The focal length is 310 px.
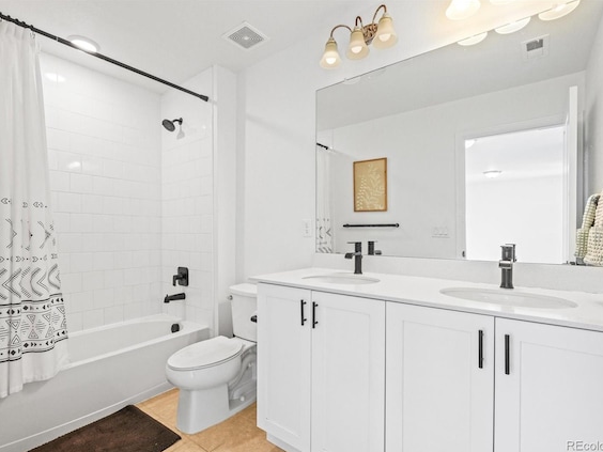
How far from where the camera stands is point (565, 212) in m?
1.34

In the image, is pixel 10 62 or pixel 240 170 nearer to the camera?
pixel 10 62

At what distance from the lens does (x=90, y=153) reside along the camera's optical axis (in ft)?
8.32

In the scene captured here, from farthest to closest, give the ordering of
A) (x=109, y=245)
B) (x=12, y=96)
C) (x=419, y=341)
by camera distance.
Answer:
(x=109, y=245) > (x=12, y=96) > (x=419, y=341)

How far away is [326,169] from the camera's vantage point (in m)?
2.07

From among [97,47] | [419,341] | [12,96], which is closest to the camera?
[419,341]

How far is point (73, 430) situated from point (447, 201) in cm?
249

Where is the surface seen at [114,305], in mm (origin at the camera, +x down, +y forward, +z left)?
(686, 2639, 1621)

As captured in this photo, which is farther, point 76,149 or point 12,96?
point 76,149

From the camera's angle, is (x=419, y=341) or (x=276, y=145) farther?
(x=276, y=145)

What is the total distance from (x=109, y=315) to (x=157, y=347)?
733 mm

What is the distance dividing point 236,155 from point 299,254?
42.2 inches

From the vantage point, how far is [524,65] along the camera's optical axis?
4.68 feet

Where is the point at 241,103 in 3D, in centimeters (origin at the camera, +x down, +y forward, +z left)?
(-104, 260, 51)

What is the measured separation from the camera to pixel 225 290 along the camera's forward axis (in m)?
2.50

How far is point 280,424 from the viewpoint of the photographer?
1540 millimetres

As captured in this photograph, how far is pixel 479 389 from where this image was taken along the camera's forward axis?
1017 mm

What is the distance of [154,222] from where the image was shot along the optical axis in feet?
9.68

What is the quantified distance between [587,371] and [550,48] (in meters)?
1.30

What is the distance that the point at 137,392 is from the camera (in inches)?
82.1

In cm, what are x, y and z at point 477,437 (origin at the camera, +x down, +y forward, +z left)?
(68, 102, -57)

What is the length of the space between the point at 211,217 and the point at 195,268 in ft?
1.61

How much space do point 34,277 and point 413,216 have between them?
208 cm
